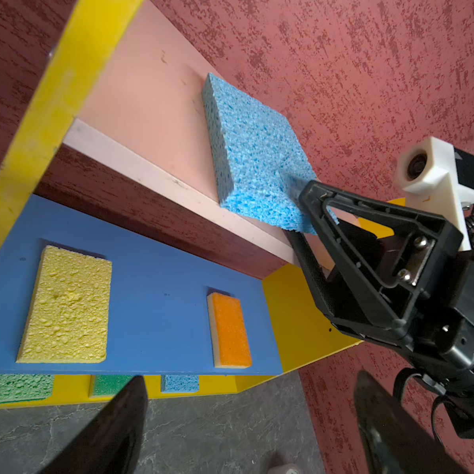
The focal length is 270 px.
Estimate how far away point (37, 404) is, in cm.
35.2
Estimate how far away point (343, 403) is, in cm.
78.1
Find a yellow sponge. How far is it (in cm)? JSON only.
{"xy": [67, 320], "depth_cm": 28.7}
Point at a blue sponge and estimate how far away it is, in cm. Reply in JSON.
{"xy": [175, 384], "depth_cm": 48.7}
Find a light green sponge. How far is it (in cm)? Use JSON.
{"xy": [2, 387], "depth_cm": 31.6}
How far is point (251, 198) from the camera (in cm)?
14.2
